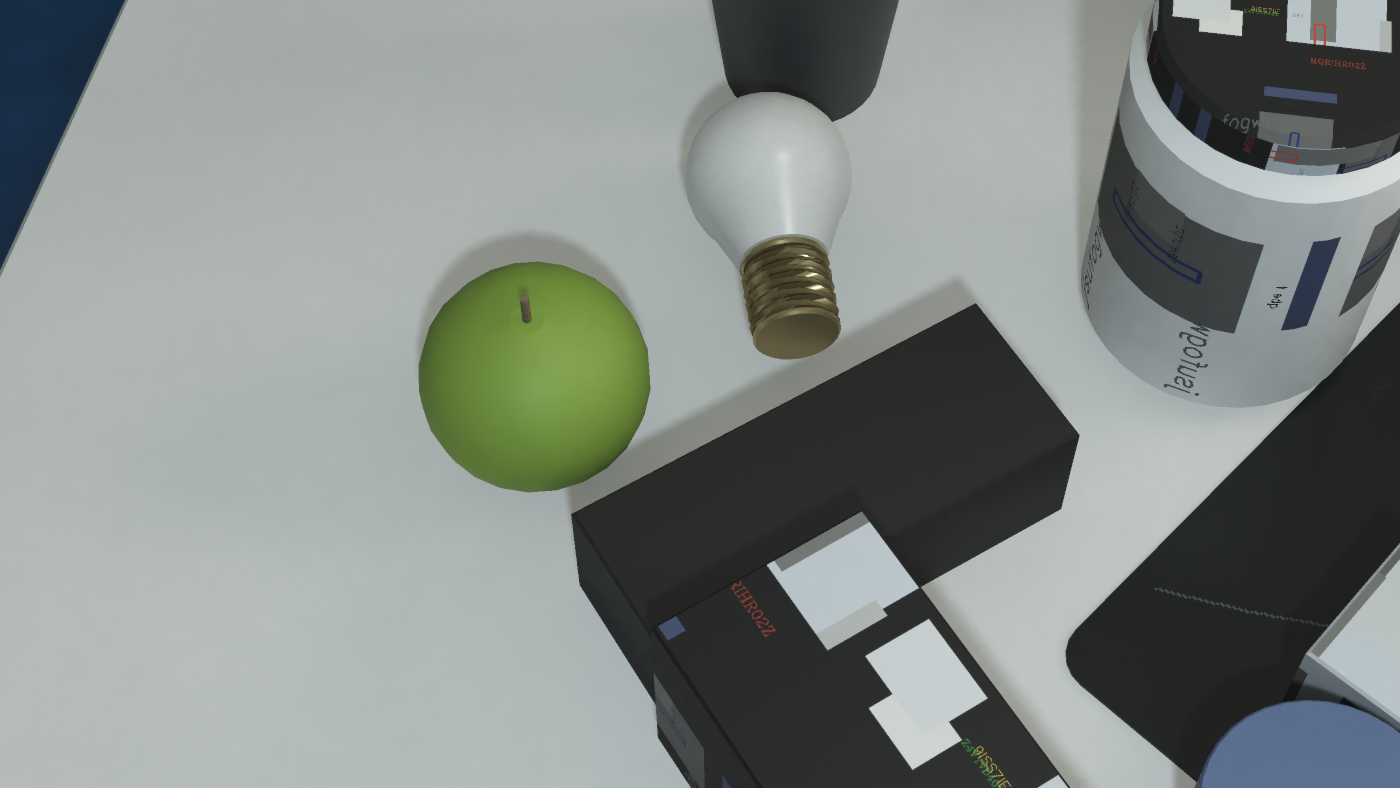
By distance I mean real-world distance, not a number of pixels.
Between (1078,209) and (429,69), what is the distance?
0.678ft

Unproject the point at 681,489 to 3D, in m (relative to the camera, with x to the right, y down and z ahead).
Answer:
(-0.005, 0.025, 0.621)

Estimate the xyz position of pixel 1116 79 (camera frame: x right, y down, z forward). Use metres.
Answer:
(0.130, -0.098, 0.743)

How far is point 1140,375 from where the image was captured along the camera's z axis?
0.677 m

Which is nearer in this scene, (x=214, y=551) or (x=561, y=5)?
(x=214, y=551)

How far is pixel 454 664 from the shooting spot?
0.643 m

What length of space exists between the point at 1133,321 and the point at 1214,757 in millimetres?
133

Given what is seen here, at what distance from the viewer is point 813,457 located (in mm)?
625

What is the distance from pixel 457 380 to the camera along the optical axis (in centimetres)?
63.0

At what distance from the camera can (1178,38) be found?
23.25 inches

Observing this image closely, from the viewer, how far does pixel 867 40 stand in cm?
70.3

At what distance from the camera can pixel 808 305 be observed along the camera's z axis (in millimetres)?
660

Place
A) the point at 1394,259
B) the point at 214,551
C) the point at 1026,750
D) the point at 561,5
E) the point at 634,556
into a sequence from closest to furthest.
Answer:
the point at 1026,750 < the point at 634,556 < the point at 214,551 < the point at 1394,259 < the point at 561,5

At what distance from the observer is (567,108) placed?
2.427ft

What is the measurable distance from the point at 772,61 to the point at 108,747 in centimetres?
27.2

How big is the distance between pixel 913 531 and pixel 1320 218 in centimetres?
13.0

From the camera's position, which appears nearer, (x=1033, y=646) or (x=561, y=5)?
(x=1033, y=646)

